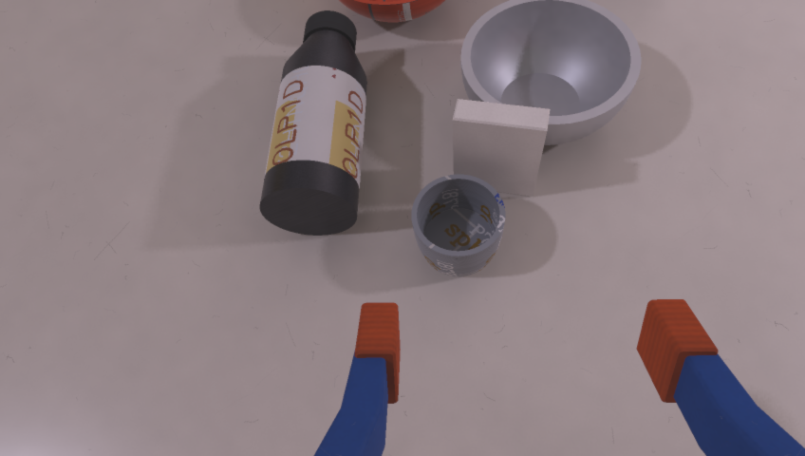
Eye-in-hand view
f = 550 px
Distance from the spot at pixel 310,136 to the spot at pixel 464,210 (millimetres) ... 85
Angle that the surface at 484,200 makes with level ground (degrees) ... 87
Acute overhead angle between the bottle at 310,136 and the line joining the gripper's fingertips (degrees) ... 89
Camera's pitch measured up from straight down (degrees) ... 28
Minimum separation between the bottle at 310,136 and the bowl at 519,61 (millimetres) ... 52
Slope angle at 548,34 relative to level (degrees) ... 64
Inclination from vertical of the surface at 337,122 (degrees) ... 52
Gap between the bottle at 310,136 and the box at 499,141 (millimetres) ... 46
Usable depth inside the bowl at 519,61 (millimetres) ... 36
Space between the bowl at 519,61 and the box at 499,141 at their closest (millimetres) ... 4
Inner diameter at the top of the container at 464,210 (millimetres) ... 38
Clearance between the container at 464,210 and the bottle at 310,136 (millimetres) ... 27
